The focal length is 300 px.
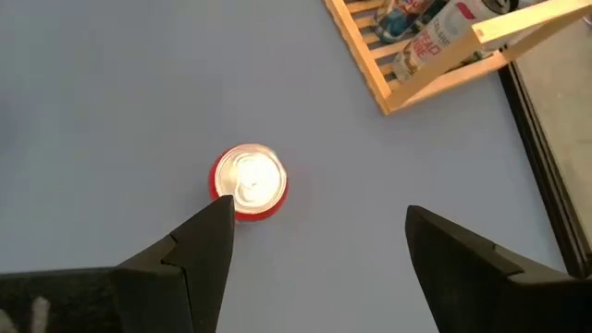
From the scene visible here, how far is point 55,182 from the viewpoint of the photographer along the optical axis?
29.8 centimetres

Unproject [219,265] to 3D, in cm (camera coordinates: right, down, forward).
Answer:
(-2.1, 2.5, 7.8)

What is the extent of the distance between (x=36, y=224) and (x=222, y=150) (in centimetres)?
19.0

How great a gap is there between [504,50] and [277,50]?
0.37m

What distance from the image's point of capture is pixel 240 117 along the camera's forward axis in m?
0.37

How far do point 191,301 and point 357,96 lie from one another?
398mm

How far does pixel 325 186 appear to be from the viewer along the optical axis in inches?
14.77

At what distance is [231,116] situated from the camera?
1.194ft

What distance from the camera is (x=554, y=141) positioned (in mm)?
521

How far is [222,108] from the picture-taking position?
1.192ft

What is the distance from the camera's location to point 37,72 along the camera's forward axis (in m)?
0.32

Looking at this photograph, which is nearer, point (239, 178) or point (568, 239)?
point (239, 178)

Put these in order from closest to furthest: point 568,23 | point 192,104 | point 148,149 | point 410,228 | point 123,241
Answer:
point 410,228 < point 123,241 < point 148,149 < point 192,104 < point 568,23

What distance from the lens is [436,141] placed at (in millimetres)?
439

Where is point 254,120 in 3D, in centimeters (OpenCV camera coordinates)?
(-5.5, -5.8, 37.1)

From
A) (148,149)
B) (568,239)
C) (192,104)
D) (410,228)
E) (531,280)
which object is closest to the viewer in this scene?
(531,280)

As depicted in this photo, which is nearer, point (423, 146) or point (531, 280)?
point (531, 280)

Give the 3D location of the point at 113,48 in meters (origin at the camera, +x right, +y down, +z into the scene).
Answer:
(-0.215, -0.137, 0.344)

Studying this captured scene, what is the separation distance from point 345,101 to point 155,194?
0.864 feet

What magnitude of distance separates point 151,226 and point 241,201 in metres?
0.14

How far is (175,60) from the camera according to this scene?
362 millimetres

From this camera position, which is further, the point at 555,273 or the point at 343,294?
the point at 343,294

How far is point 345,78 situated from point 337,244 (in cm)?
22.6
